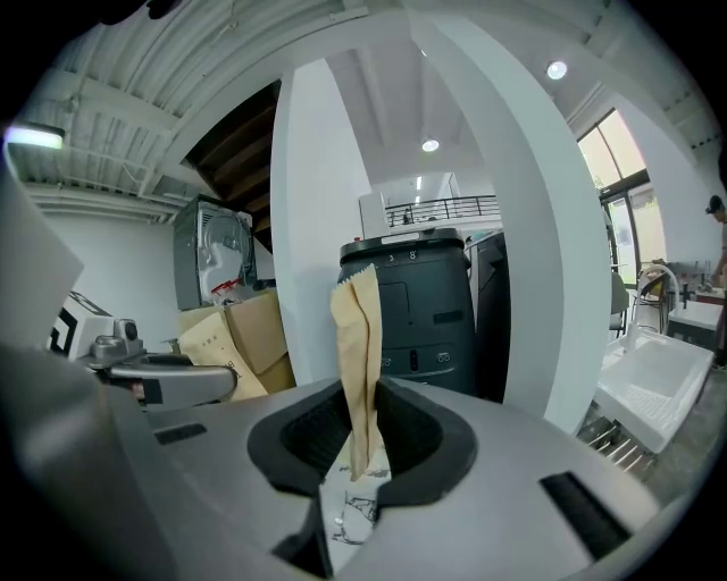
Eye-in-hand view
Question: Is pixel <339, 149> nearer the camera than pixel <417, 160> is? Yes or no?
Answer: Yes.

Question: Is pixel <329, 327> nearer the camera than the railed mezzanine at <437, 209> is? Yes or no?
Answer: Yes.

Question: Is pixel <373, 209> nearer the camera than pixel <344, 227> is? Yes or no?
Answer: No.

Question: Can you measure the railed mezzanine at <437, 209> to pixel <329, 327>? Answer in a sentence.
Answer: They're about 5.64m apart.

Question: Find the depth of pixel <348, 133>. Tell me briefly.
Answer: Estimated at 1.74m.

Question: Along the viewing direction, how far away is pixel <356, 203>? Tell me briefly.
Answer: 1.71m or so.

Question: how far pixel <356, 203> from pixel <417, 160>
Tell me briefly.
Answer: roughly 4.50m

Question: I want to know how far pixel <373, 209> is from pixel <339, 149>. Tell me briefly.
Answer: Close to 0.71m.

